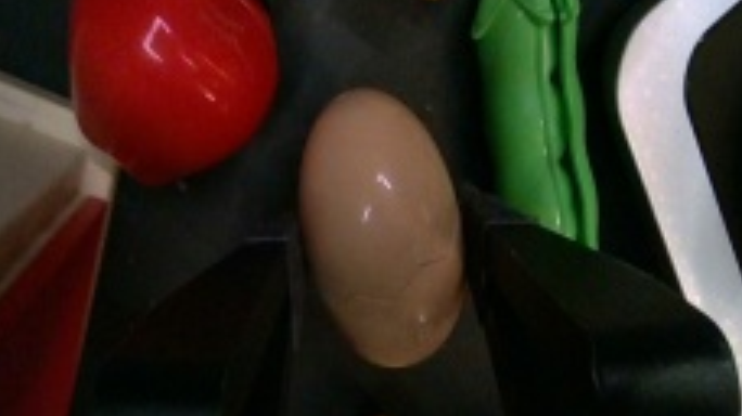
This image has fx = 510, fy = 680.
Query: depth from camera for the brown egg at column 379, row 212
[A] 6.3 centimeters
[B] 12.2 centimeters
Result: B
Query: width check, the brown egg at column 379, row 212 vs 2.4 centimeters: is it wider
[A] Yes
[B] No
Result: A
